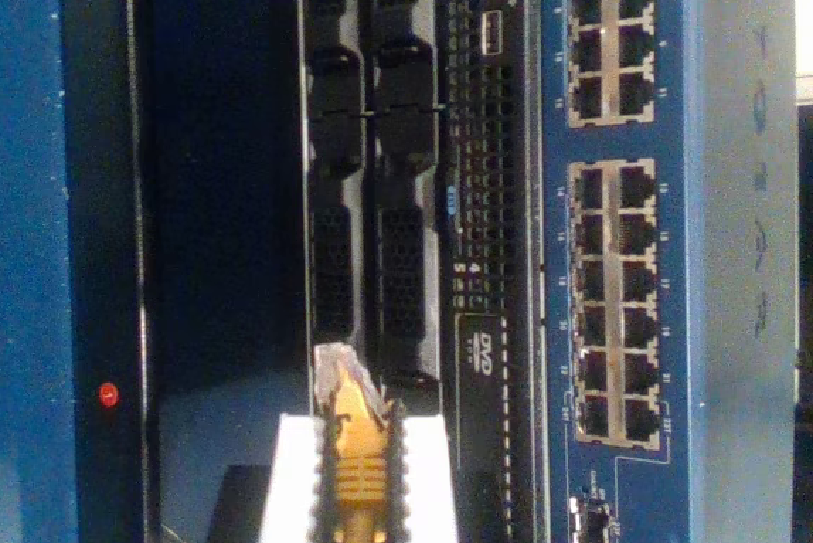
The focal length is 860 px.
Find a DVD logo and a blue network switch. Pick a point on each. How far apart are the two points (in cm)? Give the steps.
DVD logo: pixel (480, 338), depth ~ 27.6 cm
Blue network switch: pixel (669, 132), depth ~ 25.3 cm
Difference in the image plane ~ 8.1 cm
Depth difference = 27.6 - 25.3 = 2.3 cm
Total distance = sqrt(difference in the image plane**2 + depth difference**2) = sqrt(8.1**2 + 2.3**2) = 8.4 cm
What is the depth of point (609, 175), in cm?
26.3
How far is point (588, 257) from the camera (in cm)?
26.8
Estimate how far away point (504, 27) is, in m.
0.268
